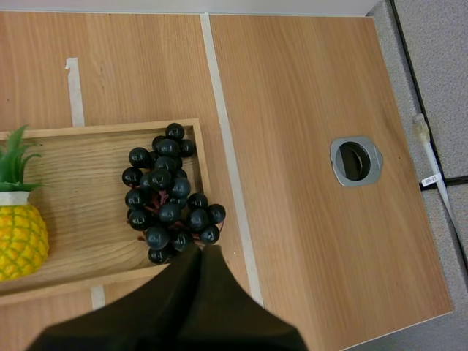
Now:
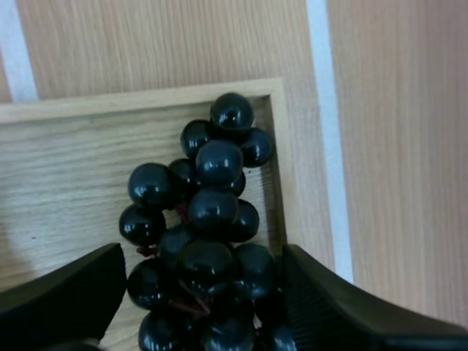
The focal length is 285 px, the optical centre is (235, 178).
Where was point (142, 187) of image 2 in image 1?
[134, 156]
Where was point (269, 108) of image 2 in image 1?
[193, 132]
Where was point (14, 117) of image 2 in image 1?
[79, 132]
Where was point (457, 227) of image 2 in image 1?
[306, 198]
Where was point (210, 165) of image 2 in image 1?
[163, 148]
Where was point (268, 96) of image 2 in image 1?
[192, 126]
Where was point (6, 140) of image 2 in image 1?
[70, 145]
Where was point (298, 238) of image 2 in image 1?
[209, 191]
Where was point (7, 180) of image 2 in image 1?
[68, 163]
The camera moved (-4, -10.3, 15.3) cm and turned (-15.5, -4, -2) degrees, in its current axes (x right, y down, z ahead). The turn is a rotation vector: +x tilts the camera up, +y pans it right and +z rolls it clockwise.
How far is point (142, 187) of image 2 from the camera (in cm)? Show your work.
In image 1: (134, 156)
Lens distortion: small
With the camera's turn undone = (134, 156) rotated by (15.5, 4, 2) degrees = (153, 73)
Parallax in y = 73 − 187 = -114 px
Pixels from centre = 73 − 178 = -105 px
Depth = (focal length × move down − pixels from centre × move ahead) / parallax = (285 × (-10.3) − (-105) × 15.3) / (-114) = (-2935.5 − (-1606.5)) / (-114) = -1329 / (-114) = 11.7 cm
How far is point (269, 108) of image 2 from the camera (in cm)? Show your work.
In image 1: (193, 132)
Lens distortion: small
With the camera's turn undone = (193, 132) rotated by (15.5, 4, 2) degrees = (214, 47)
Parallax in y = 47 − 108 = -61 px
Pixels from centre = 47 − 178 = -131 px
Depth = (focal length × move down − pixels from centre × move ahead) / parallax = (285 × (-10.3) − (-131) × 15.3) / (-61) = (-2935.5 − (-2004.3)) / (-61) = -931.2 / (-61) = 15.3 cm
